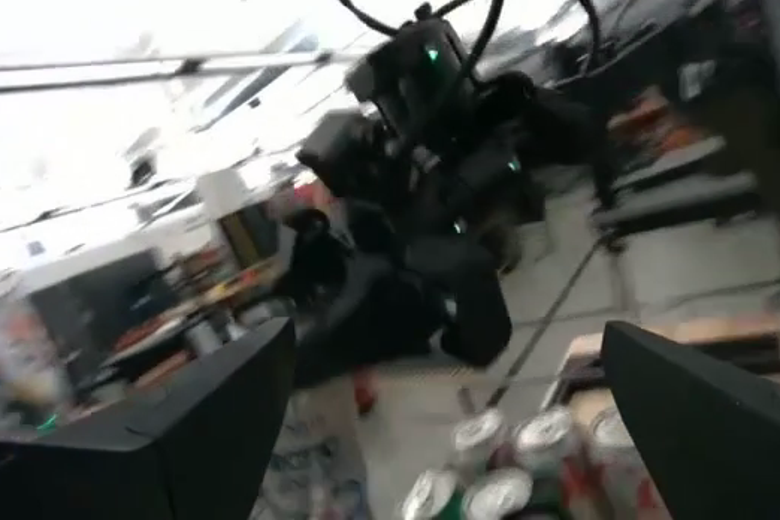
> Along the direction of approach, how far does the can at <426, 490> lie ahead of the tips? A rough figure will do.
203 mm
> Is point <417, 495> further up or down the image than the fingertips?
down
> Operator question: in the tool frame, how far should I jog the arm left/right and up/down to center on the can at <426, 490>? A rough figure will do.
right 5 mm, then down 254 mm
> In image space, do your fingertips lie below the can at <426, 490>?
no
